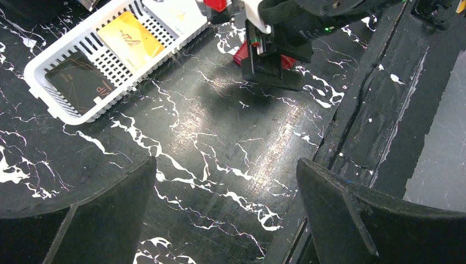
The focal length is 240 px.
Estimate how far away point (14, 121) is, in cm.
32.4
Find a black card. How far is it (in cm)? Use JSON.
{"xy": [77, 82], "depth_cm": 32.0}
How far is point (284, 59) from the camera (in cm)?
30.7
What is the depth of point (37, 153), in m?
0.32
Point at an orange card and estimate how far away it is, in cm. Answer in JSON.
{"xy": [130, 36], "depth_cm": 33.6}
